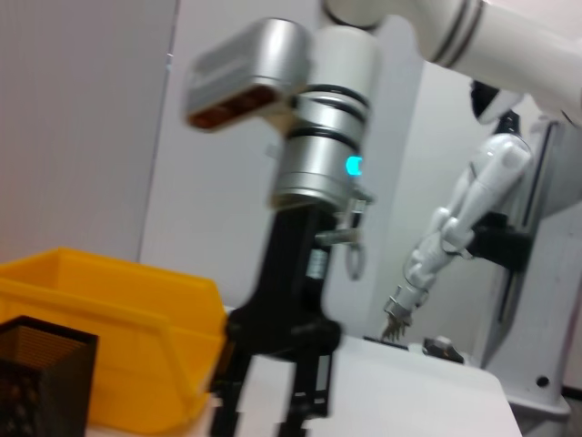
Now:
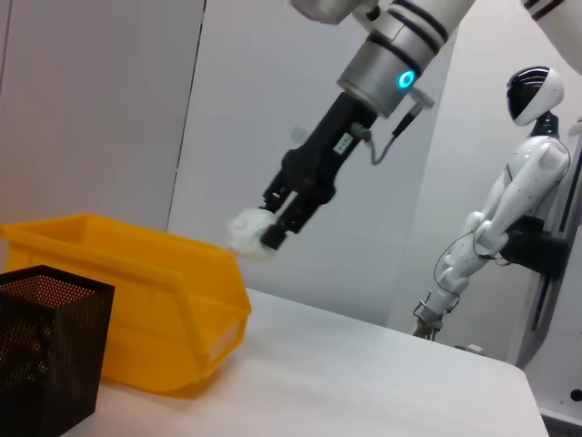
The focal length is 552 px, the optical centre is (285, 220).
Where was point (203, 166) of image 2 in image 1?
[175, 183]
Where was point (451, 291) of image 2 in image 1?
[420, 287]
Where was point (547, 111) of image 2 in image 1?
[509, 110]
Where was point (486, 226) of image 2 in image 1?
[452, 223]
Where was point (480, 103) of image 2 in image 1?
[443, 100]
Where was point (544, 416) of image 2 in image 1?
[513, 405]
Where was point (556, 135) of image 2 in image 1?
[517, 133]
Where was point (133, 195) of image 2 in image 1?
[105, 218]
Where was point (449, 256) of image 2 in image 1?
[417, 251]
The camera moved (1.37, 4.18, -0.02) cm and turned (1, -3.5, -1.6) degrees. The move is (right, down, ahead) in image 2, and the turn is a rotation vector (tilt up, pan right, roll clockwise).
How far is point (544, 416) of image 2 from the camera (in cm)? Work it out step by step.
Match in image 1: (513, 405)
Lens distortion: small
With the camera's turn undone = (513, 405) rotated by (-1, 3.5, 1.6) degrees = (549, 428)
Shift in y = 428 − 416 = 12 px
Pixels from centre = 428 − 220 = 208 px
Depth = (focal length × move down − pixels from centre × move ahead) ÷ shift = (552 × 4.18 − 208 × (-0.02)) ÷ 12 = (2307.36 − (-4.16)) ÷ 12 = 2311.52 ÷ 12 = 192.6 cm
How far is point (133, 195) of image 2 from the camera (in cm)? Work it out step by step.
Match in image 1: (105, 218)
Lens distortion: small
With the camera's turn undone = (105, 218) rotated by (-1, 3.5, 1.6) degrees = (142, 223)
Shift in y = 223 − 195 = 28 px
Pixels from centre = 223 − 220 = 3 px
Depth = (focal length × move down − pixels from centre × move ahead) ÷ shift = (552 × 4.18 − 3 × (-0.02)) ÷ 28 = (2307.36 − (-0.06)) ÷ 28 = 2307.42 ÷ 28 = 82.4 cm
